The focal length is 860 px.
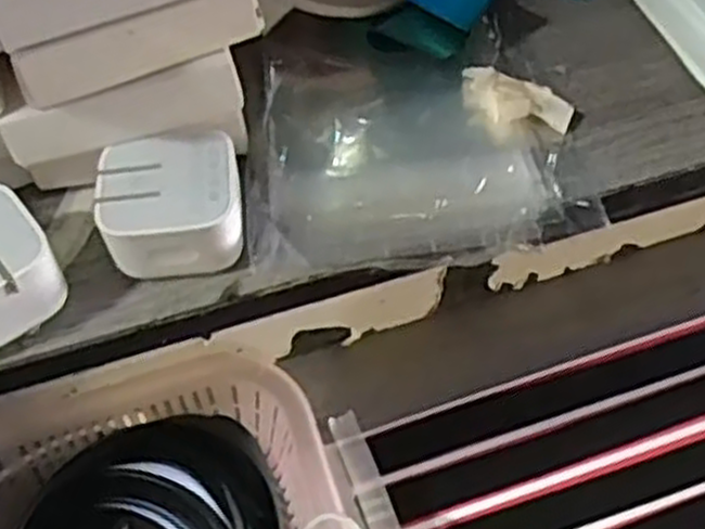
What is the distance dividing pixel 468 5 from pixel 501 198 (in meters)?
0.094

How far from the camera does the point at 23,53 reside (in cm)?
26.9

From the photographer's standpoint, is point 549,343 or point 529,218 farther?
point 549,343

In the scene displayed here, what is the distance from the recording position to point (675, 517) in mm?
538

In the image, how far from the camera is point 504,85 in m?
0.328

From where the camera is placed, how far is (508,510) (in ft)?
1.779

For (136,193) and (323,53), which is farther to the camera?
(323,53)

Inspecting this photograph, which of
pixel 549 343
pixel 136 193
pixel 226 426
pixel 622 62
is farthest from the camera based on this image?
pixel 549 343

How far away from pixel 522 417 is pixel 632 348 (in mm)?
93

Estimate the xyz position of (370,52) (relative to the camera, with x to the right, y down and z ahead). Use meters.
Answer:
(0.007, -0.088, 0.356)

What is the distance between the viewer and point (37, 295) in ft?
0.897

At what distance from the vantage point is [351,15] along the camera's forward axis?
350 mm

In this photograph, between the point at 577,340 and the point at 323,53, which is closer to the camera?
the point at 323,53

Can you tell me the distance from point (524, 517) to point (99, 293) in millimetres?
345

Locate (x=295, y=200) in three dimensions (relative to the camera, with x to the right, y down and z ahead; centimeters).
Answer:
(-2.0, -2.3, 30.9)

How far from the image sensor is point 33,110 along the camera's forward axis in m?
0.282

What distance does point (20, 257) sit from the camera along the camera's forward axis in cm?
26.6

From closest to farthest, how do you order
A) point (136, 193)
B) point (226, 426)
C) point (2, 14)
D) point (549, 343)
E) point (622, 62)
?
point (2, 14) < point (136, 193) < point (622, 62) < point (226, 426) < point (549, 343)

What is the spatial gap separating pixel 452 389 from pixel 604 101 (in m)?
0.291

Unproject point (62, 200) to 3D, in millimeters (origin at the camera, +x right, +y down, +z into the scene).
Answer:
(-107, -24, 319)

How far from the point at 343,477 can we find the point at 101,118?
32.8cm

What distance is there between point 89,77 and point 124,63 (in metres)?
0.012

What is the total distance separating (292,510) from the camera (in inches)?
20.61
